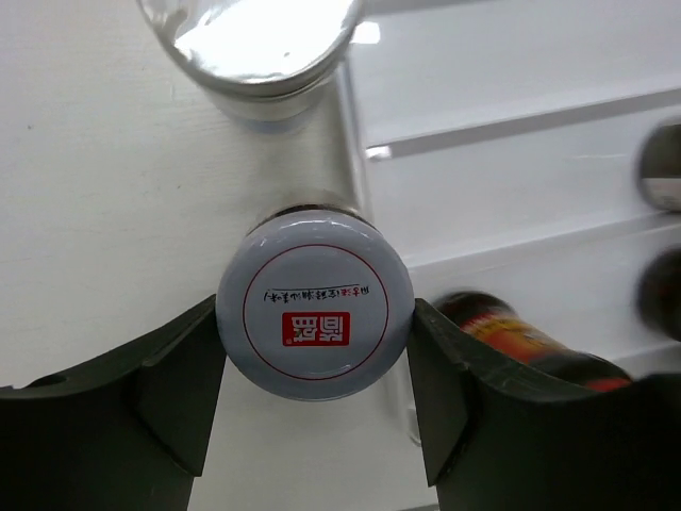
(1) Would the jar lid @ (315,303) go between two walls 3 centimetres apart?
Solution: no
